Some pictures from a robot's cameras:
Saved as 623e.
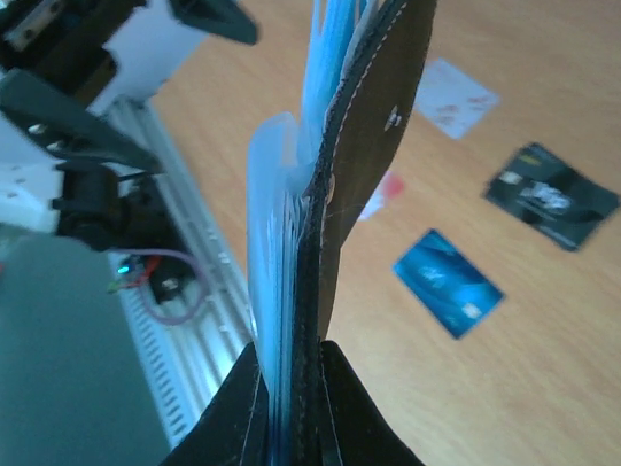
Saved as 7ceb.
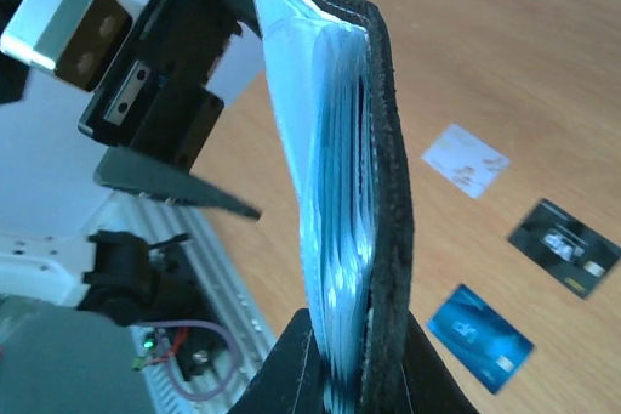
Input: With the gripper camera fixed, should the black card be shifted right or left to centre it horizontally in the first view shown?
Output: Left.
